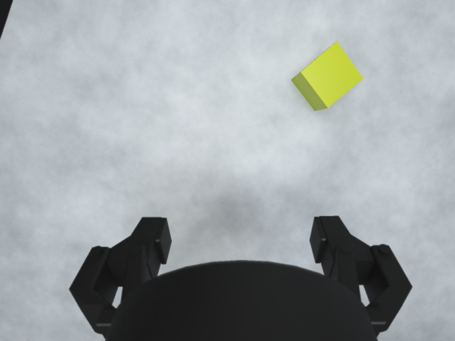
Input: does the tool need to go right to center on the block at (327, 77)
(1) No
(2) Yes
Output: 2
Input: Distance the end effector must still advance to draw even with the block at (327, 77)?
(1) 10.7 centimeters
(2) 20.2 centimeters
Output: 2
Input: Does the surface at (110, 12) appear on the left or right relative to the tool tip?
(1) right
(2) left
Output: 2
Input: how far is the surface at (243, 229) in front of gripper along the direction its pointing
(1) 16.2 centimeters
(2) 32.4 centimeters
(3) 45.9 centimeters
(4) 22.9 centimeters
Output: 1
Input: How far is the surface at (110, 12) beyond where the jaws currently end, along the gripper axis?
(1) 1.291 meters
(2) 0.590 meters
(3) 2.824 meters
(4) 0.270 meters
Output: 4
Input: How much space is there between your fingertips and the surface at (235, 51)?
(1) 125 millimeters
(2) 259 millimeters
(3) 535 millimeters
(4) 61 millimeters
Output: 2
